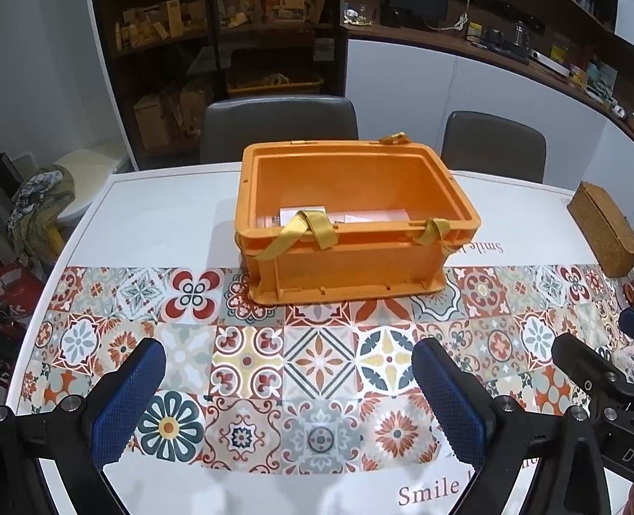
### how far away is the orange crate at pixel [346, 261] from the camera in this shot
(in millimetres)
From the lens, the orange crate at pixel [346, 261] is about 365 millimetres away.

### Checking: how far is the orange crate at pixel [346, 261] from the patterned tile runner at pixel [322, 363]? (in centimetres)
In the real scene, the orange crate at pixel [346, 261] and the patterned tile runner at pixel [322, 363] are separated by 13.3 centimetres, point to point.

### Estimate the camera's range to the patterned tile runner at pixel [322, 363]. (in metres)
The patterned tile runner at pixel [322, 363] sits 0.365 metres from the camera.

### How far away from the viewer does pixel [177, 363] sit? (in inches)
Pixel [177, 363] has a depth from the camera of 13.7 inches.

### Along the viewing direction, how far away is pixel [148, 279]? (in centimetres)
Pixel [148, 279] has a depth from the camera of 42.9 centimetres.

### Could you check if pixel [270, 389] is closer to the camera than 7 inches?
No

